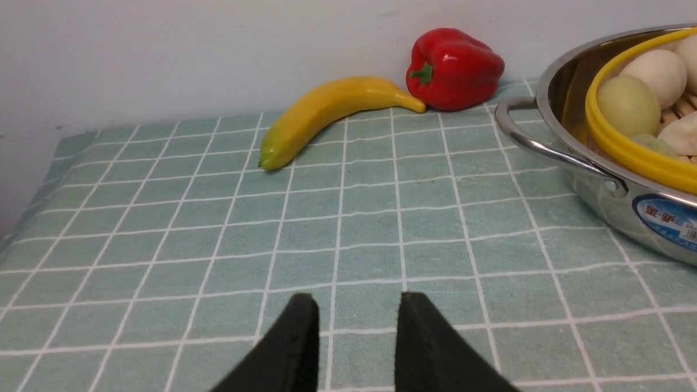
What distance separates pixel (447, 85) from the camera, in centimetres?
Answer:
I'd estimate 45.1 centimetres.
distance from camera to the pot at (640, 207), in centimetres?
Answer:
It's about 28.1 centimetres away.
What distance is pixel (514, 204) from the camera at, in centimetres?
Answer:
That's 36.0 centimetres.
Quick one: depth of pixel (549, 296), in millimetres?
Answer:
I'd estimate 292 millimetres.
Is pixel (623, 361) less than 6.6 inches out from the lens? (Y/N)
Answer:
N
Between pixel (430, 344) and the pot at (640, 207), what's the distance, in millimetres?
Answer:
About 238 millimetres apart.
